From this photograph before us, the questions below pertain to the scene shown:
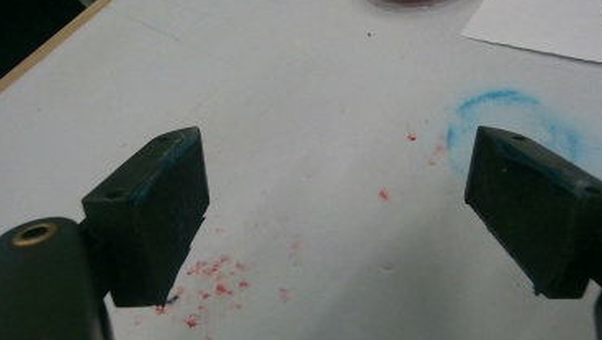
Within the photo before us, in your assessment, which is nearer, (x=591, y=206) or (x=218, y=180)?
(x=591, y=206)

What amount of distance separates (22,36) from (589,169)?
177.6 cm

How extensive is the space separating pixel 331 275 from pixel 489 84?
0.349 ft

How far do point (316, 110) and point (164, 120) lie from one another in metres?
0.102

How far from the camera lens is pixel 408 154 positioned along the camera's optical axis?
0.147 m

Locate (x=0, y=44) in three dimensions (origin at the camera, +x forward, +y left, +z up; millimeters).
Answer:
(1358, 1099, 460)

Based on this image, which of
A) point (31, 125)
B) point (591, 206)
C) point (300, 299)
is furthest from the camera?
point (31, 125)

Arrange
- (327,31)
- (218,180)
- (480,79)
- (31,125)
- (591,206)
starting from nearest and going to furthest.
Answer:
(591,206) → (480,79) → (218,180) → (327,31) → (31,125)

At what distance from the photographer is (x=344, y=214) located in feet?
0.471

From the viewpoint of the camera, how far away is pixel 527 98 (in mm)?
140

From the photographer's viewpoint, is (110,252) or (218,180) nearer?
(110,252)

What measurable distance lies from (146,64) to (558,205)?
0.904 ft

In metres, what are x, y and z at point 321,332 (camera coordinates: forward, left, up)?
(0.123, -0.007, -0.057)

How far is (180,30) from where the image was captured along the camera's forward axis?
11.02 inches

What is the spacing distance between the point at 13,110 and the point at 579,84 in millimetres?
399

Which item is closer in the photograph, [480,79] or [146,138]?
[480,79]

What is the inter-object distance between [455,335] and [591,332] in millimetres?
36

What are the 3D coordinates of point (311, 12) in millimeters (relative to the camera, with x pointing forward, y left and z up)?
(228, -7, 101)

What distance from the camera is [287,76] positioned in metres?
0.203

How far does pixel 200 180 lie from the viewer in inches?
4.10

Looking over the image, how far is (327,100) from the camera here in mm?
181

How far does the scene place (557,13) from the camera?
0.512 ft

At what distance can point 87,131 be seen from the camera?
0.251m
